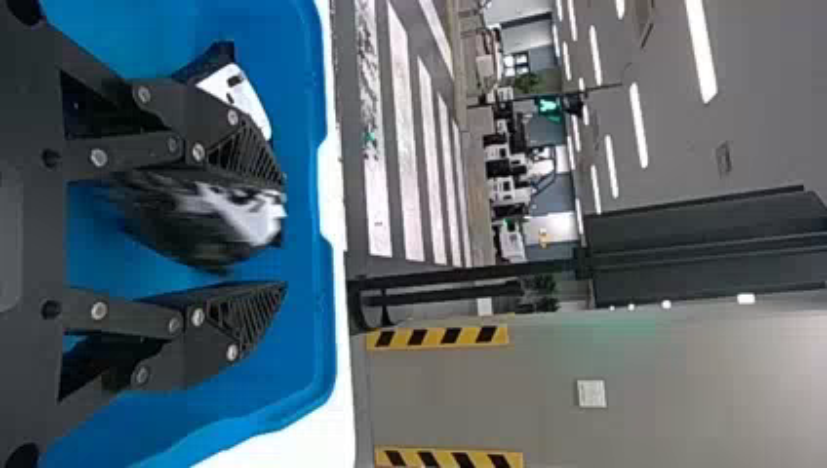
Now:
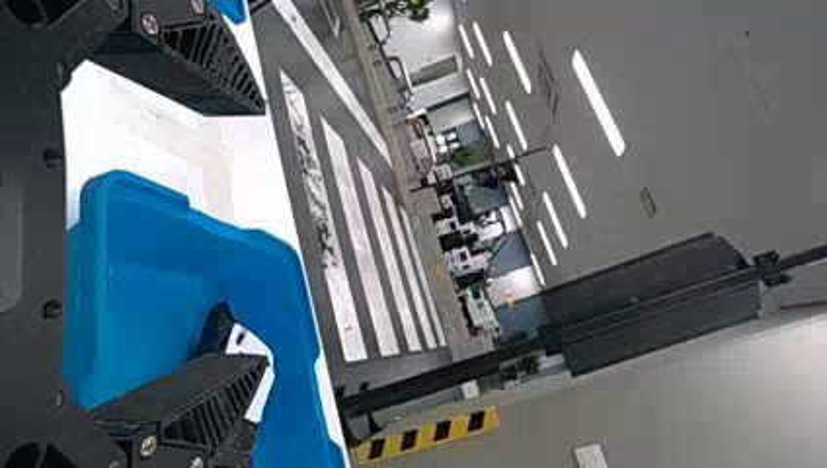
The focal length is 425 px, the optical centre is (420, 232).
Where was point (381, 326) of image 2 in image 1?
[411, 232]
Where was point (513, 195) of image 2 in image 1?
[573, 135]
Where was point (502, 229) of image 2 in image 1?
[552, 167]
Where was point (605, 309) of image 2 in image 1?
[653, 244]
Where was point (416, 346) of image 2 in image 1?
[441, 259]
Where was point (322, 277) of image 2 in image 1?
[361, 166]
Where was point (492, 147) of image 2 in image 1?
[562, 78]
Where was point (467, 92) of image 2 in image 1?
[549, 12]
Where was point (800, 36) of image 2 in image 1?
out of view
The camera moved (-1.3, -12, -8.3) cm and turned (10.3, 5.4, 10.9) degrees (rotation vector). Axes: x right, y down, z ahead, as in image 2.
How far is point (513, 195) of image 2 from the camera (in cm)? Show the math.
In image 1: (573, 135)
Lens distortion: small
With the camera's turn undone = (573, 135) rotated by (-10.3, -5.4, -10.9) degrees = (513, 192)
Shift in y = 192 − 195 = -3 px, too small to triangulate
Depth by eye ≈ 860.5 cm
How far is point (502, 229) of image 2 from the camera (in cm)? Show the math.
In image 1: (552, 167)
Lens distortion: small
With the camera's turn undone = (552, 167) rotated by (-10.3, -5.4, -10.9) degrees = (501, 225)
Shift in y = 225 − 229 = -4 px, too small to triangulate
Depth by eye ≈ 865.4 cm
